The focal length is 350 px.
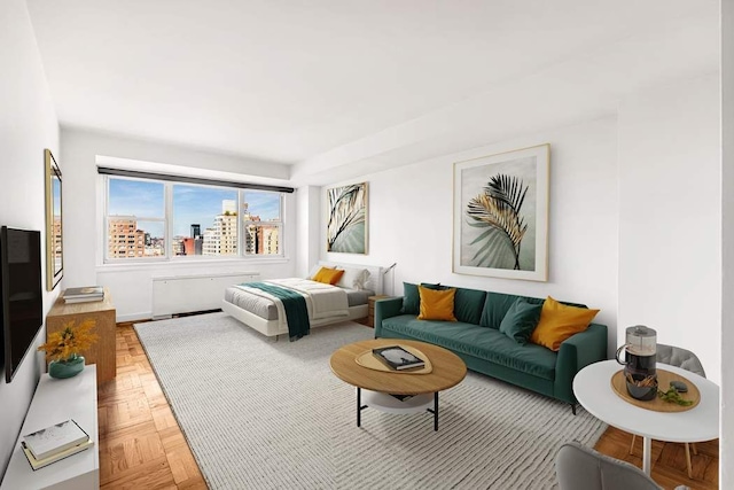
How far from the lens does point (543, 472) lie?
2.03 m

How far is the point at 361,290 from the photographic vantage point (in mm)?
5391

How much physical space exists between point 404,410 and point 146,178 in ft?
17.5

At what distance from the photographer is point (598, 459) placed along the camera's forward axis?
0.98 metres

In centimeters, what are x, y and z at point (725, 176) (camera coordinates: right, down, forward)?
(79, -15, 78)

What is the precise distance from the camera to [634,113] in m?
2.70

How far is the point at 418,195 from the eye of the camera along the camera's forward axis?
498 cm

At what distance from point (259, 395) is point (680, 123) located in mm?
3804

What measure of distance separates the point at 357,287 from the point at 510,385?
2.77 metres

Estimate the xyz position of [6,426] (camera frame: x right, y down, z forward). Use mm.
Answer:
(-1656, 832, 1618)

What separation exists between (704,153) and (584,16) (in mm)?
1261

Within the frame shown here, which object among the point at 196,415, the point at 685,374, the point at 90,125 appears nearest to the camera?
the point at 685,374

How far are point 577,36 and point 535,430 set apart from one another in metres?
2.66

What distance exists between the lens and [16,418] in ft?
6.05

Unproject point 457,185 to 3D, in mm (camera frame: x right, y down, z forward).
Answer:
(1116, -740, 4371)

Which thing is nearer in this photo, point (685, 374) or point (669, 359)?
point (685, 374)

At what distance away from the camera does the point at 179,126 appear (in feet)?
13.8

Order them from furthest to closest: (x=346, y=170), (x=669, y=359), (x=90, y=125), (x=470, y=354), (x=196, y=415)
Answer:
(x=346, y=170)
(x=90, y=125)
(x=470, y=354)
(x=196, y=415)
(x=669, y=359)

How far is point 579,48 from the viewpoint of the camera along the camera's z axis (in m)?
2.46

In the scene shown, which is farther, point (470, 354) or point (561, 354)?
point (470, 354)

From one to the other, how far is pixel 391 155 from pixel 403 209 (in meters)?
0.93

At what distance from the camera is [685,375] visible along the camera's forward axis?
176 cm

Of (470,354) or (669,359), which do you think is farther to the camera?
(470,354)
